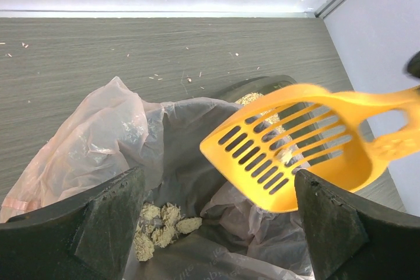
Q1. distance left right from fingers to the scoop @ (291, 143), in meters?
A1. Right by 0.051 m.

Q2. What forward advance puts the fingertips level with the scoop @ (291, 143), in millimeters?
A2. About 32 mm.

